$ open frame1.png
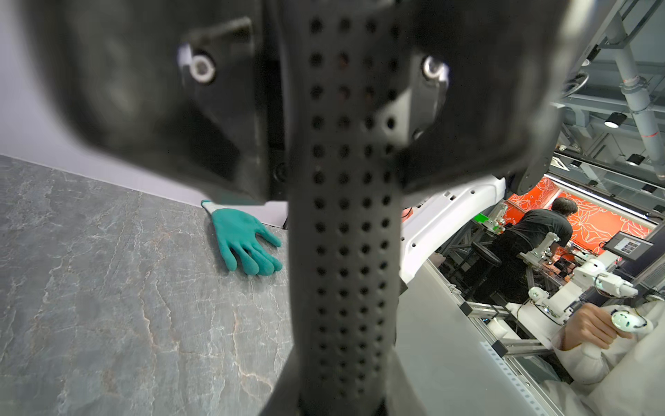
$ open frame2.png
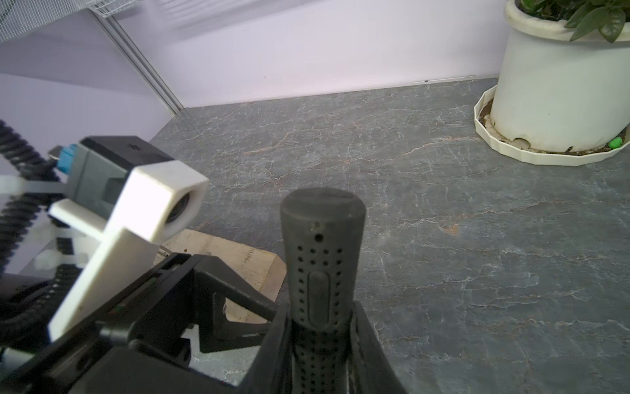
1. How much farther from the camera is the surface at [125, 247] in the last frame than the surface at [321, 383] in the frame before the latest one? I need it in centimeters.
3.6
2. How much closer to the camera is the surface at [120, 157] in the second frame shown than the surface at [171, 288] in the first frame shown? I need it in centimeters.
21.9
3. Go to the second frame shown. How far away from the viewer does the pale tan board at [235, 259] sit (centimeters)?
27.6
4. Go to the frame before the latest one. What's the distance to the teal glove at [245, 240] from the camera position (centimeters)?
42.6
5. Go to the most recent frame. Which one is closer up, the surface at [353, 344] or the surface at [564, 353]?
surface at [353, 344]
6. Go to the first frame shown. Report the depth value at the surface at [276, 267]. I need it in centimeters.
41.2
